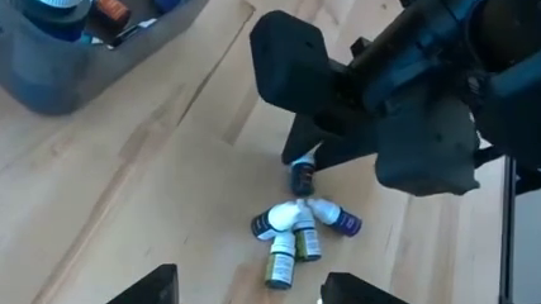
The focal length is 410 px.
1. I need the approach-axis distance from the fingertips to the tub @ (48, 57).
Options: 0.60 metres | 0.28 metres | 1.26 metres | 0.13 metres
0.13 metres
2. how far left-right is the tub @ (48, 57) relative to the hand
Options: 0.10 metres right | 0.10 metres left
0.10 metres left
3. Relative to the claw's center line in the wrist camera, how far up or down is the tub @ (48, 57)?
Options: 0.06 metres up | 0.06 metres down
0.06 metres up
